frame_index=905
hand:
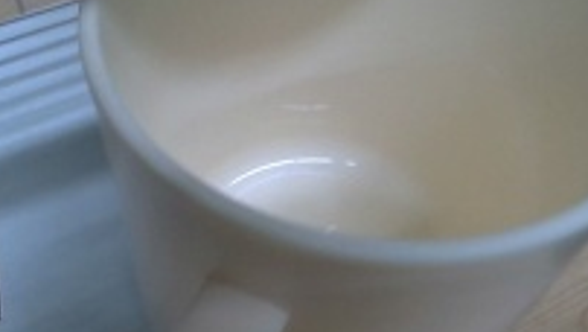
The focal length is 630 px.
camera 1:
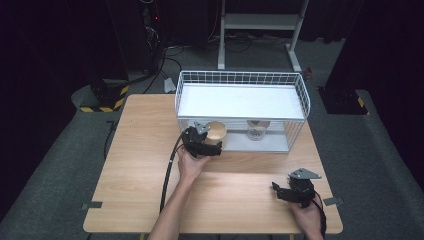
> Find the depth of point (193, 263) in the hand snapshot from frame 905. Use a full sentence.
Judging by eye, point (193, 263) in the hand snapshot from frame 905 is 0.086 m from the camera.
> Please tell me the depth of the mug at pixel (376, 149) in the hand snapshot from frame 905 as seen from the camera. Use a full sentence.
The mug at pixel (376, 149) in the hand snapshot from frame 905 appears at a camera distance of 0.168 m.
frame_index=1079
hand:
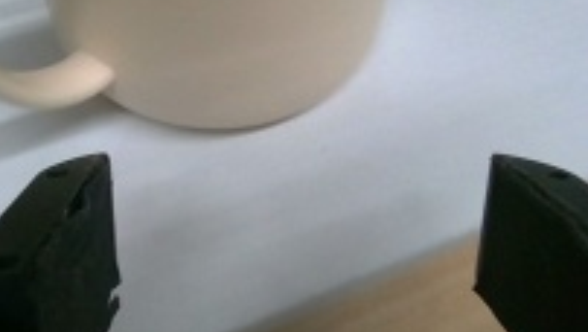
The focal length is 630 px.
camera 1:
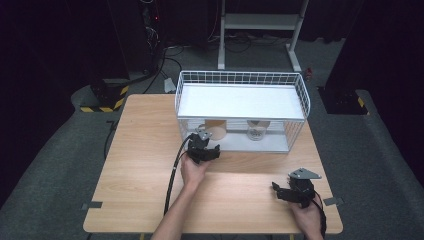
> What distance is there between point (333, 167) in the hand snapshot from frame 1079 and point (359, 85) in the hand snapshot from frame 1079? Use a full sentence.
The distance from point (333, 167) in the hand snapshot from frame 1079 to point (359, 85) in the hand snapshot from frame 1079 is 0.026 m.
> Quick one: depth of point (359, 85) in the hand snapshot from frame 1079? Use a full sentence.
Point (359, 85) in the hand snapshot from frame 1079 is at a depth of 0.166 m.
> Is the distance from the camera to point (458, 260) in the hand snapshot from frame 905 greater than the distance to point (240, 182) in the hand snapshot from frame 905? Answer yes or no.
no
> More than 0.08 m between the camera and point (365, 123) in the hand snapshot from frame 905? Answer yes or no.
yes
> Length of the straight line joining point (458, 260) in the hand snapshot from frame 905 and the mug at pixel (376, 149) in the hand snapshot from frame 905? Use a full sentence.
The vector from point (458, 260) in the hand snapshot from frame 905 to the mug at pixel (376, 149) in the hand snapshot from frame 905 has a length of 0.097 m.
